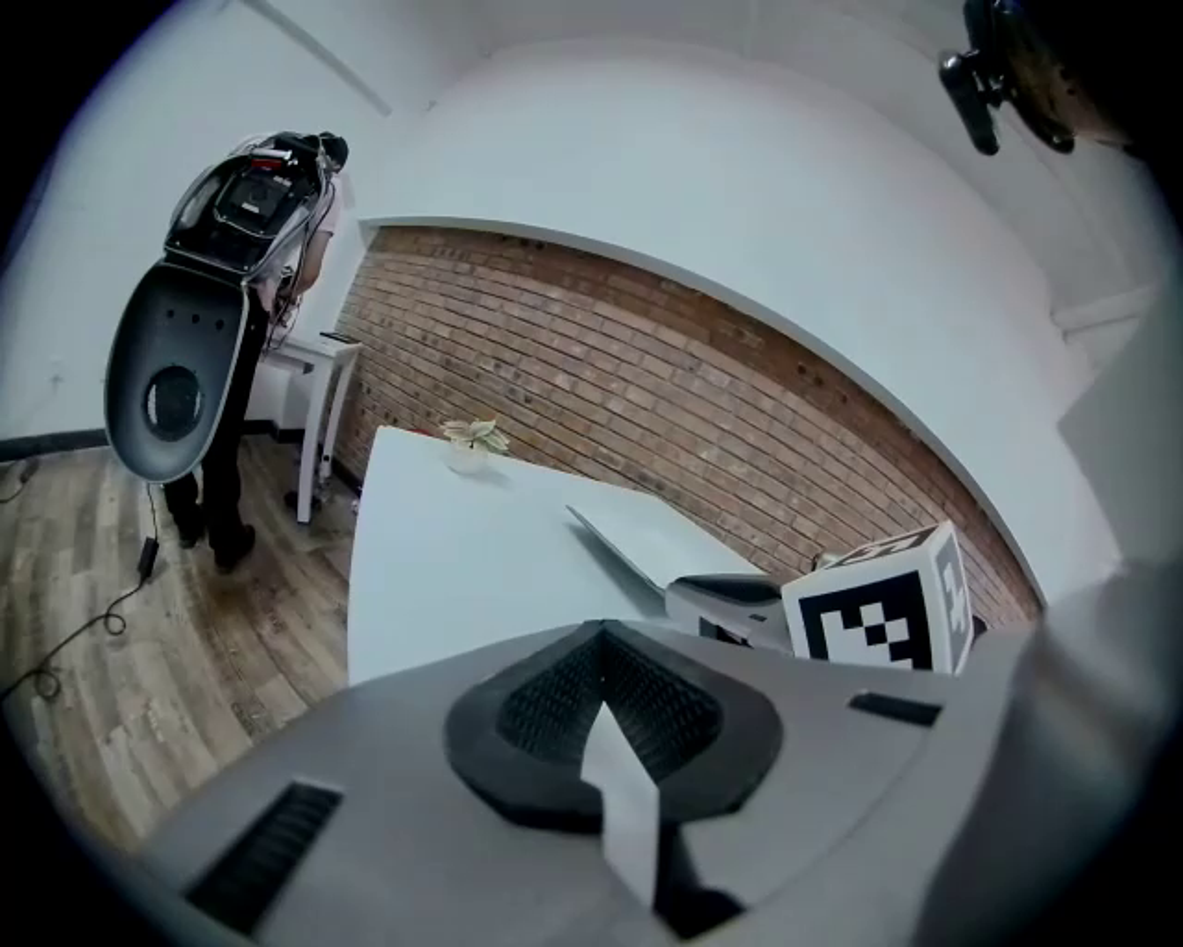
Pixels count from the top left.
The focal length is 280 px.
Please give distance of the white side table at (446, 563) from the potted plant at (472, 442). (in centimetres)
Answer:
19.3
